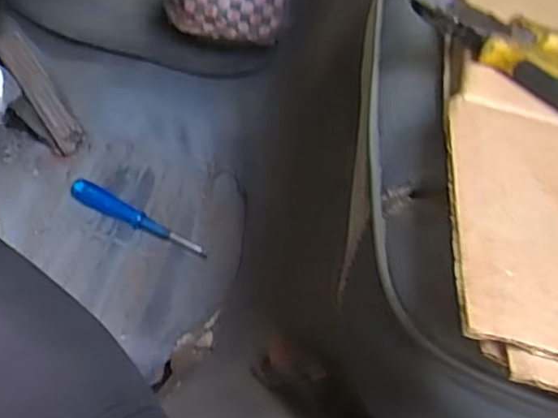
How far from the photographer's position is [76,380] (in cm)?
28.1

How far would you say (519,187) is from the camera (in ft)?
0.777

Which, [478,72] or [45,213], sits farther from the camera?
[45,213]

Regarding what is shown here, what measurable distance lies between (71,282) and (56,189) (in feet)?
0.492

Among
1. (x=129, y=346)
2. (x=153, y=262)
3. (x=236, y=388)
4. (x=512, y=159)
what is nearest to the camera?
(x=512, y=159)

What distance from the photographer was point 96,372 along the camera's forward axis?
28.9cm

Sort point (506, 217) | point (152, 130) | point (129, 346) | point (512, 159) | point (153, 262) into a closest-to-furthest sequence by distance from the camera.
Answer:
point (506, 217) → point (512, 159) → point (129, 346) → point (153, 262) → point (152, 130)

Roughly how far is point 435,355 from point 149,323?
1.547 ft

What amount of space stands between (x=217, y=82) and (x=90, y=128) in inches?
7.79

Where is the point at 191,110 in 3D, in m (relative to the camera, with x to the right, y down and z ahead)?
(-0.128, -0.143, 0.856)

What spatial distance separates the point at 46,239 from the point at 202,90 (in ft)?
1.051

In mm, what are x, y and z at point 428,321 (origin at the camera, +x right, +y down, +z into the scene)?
(54, 40, 231)

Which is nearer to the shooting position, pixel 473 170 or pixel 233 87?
pixel 473 170

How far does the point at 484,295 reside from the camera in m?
0.196

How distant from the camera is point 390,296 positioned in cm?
24.7

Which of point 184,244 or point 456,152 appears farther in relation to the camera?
point 184,244

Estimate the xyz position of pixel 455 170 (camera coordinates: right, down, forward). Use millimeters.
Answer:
(69, -16, 246)

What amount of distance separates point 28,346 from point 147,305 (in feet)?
1.239

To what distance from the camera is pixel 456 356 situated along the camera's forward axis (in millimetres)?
222

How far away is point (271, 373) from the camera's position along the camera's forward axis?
0.419m

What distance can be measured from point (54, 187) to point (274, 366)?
1.521 feet

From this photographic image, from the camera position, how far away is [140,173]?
79.5 centimetres

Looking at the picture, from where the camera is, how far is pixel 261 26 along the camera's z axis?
2.777 feet
